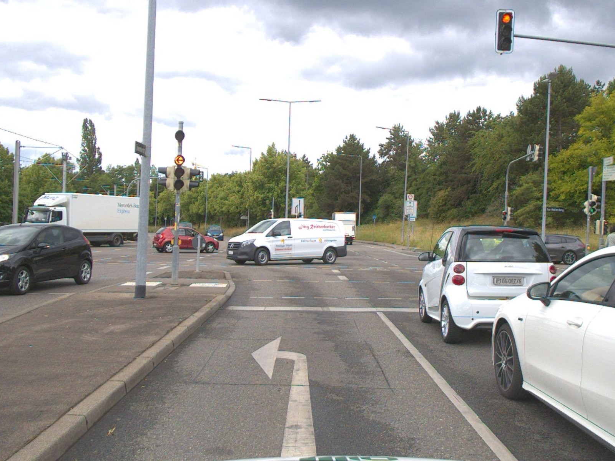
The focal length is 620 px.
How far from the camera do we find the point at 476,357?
737 centimetres

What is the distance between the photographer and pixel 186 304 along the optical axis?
10.6m

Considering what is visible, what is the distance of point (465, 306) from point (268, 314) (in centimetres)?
399

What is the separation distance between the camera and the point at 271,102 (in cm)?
5020

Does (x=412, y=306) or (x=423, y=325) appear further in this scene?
(x=412, y=306)

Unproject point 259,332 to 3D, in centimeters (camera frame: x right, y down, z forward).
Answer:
(-69, 140, 897)

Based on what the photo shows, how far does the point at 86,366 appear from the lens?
6.08 meters

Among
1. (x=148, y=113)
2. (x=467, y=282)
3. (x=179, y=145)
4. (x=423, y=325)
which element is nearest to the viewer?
(x=467, y=282)

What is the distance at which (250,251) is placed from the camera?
25.0 m

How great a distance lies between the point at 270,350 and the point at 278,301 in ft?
16.4

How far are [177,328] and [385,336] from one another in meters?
2.89

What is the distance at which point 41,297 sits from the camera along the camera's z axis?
12.9 meters

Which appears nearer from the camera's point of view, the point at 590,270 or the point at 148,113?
the point at 590,270

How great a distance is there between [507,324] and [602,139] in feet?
186

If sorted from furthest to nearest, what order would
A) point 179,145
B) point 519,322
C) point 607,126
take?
point 607,126, point 179,145, point 519,322

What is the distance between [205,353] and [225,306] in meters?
4.43

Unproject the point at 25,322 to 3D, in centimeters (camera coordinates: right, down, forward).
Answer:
(-399, 125, 886)

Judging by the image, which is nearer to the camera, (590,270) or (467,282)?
(590,270)

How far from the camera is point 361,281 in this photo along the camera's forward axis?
17.7 m

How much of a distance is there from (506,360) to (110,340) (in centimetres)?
446

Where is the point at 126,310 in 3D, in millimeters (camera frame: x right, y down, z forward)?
(-2850, 1210, 9842)

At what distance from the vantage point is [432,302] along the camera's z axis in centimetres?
987

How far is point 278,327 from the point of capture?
9.42 meters
